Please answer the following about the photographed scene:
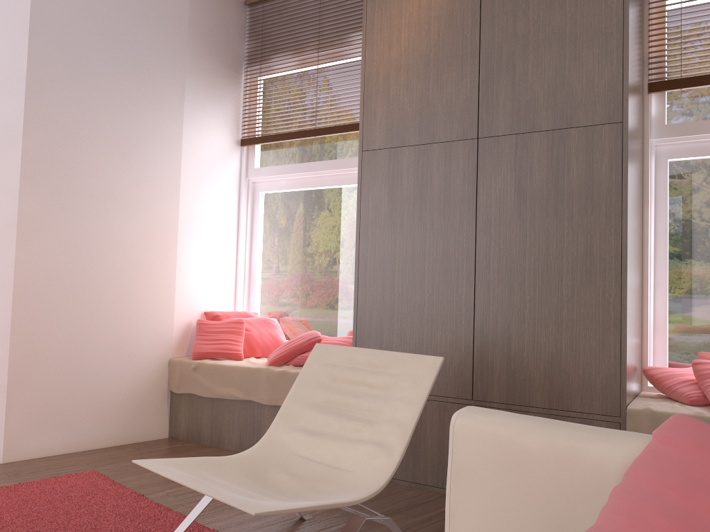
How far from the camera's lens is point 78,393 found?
12.1 ft

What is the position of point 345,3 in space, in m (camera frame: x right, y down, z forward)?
(-0.07, -1.84, 4.32)

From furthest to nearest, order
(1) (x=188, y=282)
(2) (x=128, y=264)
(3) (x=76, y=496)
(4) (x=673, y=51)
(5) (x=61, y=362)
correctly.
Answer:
(1) (x=188, y=282)
(2) (x=128, y=264)
(5) (x=61, y=362)
(4) (x=673, y=51)
(3) (x=76, y=496)

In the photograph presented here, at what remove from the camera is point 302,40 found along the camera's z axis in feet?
14.8

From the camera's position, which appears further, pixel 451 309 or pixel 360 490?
pixel 451 309

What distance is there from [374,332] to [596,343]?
3.75ft

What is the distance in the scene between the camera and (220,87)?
14.9ft

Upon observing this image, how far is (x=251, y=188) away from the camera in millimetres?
4754

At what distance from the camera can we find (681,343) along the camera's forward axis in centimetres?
323

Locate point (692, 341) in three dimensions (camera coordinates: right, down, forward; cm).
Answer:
(176, 40, 321)

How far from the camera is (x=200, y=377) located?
3955mm

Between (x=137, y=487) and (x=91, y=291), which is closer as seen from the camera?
(x=137, y=487)

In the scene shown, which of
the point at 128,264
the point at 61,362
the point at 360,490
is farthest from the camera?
the point at 128,264

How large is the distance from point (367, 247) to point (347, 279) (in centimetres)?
93

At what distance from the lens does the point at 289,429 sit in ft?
8.21

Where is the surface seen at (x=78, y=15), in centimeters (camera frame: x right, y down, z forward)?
(-167, -151, 371)

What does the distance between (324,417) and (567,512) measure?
151 cm

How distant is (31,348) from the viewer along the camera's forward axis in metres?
3.49

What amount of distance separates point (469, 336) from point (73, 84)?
2753 millimetres

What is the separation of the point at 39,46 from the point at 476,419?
351cm

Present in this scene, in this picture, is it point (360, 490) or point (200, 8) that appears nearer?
point (360, 490)

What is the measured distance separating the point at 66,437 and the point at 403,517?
2.11 metres

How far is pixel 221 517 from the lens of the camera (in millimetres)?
2660
